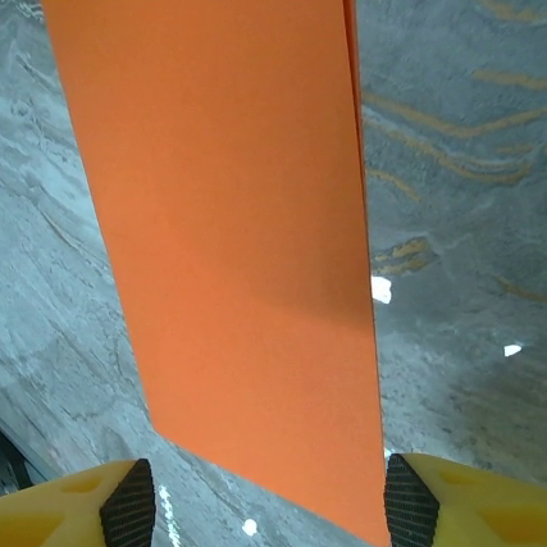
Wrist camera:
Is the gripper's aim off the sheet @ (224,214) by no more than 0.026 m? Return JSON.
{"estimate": false}
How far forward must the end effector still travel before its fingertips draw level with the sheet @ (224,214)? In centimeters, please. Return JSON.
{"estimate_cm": 4.7}
